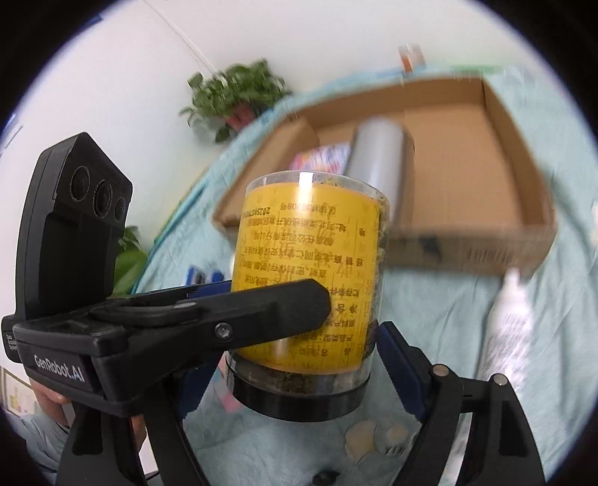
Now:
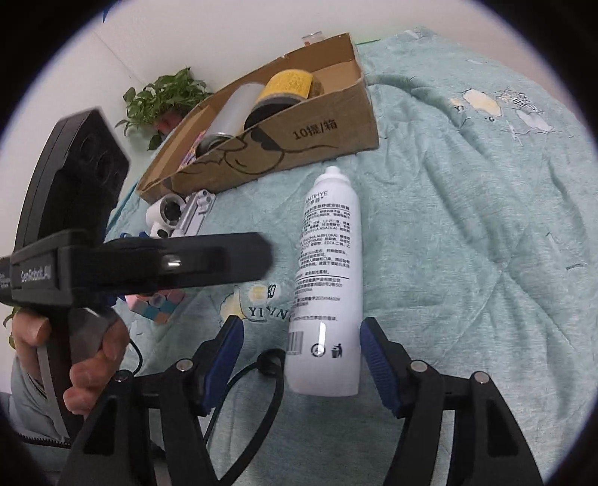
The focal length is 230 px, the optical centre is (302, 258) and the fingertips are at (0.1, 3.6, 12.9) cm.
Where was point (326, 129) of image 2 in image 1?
[500, 259]
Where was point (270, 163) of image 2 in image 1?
[419, 263]
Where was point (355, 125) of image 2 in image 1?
[526, 262]
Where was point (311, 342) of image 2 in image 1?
out of view
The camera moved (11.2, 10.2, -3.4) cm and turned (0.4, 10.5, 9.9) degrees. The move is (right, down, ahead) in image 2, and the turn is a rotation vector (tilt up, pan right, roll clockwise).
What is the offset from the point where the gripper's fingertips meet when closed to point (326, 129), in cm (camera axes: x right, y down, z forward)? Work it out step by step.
In image 1: (500, 259)
Lens distortion: too large to triangulate
Estimated depth ~ 20.2 cm
Right of the camera ~ 2.4 cm
Down from the camera ~ -12.8 cm
From the fingertips = (right, down, depth) - fingertips = (2.4, -12.8, 20.2) - (0.1, 3.6, 12.9) = (2.3, -16.4, 7.3) cm
If I closed now, would that point be between the fingertips? no
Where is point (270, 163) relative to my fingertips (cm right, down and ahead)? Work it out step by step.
In image 1: (419, 263)
Lens distortion: too large to triangulate
Estimated depth ~ 25.4 cm
Right of the camera ~ -3.8 cm
Down from the camera ~ -11.2 cm
From the fingertips = (right, down, depth) - fingertips = (-3.8, -11.2, 25.4) - (0.1, 3.6, 12.9) = (-3.9, -14.8, 12.5) cm
If I closed now, would that point be between the fingertips? no
